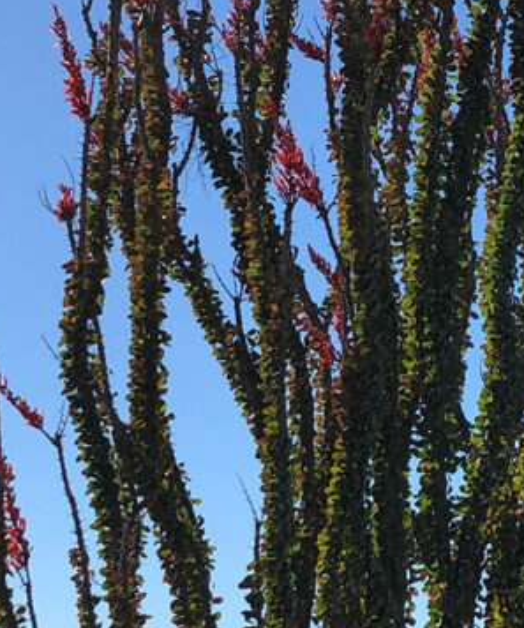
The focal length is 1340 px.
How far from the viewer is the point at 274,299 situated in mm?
4444

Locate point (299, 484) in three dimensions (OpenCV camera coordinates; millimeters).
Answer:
(126, 573, 4528)

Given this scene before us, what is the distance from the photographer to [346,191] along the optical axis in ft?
14.4

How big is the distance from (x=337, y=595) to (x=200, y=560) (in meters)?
0.54

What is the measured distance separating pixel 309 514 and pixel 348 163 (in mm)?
1166

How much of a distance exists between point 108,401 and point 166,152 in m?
0.92

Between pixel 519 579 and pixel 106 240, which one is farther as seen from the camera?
pixel 106 240

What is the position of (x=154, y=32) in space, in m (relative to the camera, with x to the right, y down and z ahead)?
(-0.38, -1.01, 4.88)

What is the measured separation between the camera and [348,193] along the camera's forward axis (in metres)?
4.38

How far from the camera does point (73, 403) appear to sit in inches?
183

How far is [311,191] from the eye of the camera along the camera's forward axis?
462cm

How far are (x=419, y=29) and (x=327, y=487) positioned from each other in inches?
66.3

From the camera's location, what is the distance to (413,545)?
4248 mm

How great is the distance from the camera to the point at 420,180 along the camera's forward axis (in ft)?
14.6

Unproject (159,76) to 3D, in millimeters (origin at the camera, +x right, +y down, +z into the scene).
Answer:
(-360, -843, 4825)

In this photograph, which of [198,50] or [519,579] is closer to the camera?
[519,579]

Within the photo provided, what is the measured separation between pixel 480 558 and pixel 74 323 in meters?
1.62

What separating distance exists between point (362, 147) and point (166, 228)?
856 mm

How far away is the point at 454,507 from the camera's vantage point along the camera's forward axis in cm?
427

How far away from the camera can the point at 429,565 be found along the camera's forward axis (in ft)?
14.0
